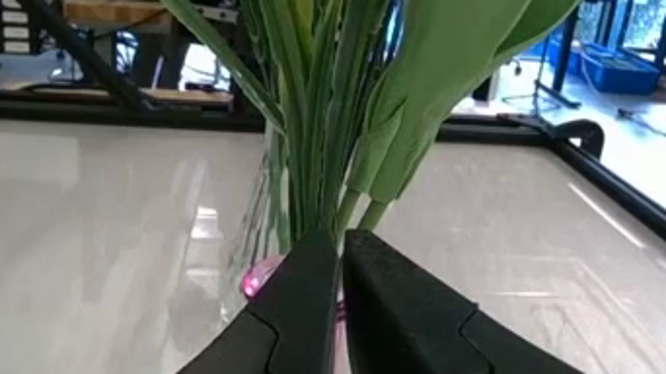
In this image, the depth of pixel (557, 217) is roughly 24.3 inches.
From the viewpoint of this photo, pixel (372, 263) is 3.6 inches away.
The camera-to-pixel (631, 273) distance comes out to 20.7 inches.
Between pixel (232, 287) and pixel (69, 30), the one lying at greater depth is pixel (69, 30).
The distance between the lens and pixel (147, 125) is 30.0 inches.
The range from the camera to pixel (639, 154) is 144.3 inches.
